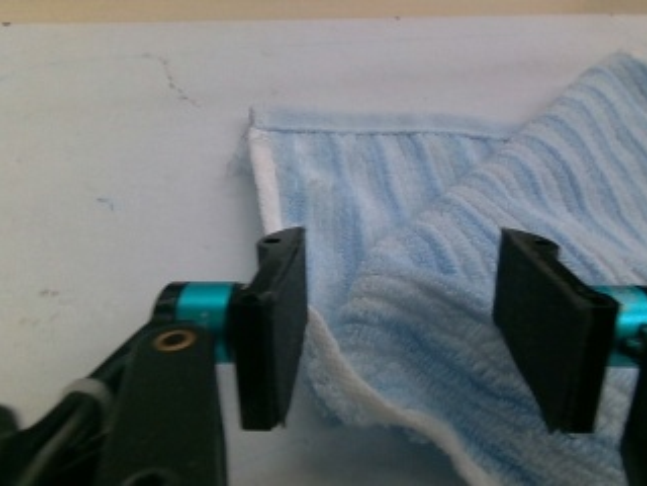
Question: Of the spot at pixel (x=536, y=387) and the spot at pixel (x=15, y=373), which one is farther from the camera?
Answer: the spot at pixel (x=15, y=373)

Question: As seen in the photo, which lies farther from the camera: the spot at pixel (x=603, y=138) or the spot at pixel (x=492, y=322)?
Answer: the spot at pixel (x=603, y=138)

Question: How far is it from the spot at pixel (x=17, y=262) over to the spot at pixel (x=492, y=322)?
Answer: 133 millimetres

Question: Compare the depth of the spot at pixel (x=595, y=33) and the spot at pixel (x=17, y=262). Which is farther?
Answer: the spot at pixel (x=595, y=33)

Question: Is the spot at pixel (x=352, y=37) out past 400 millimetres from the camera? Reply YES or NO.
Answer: NO

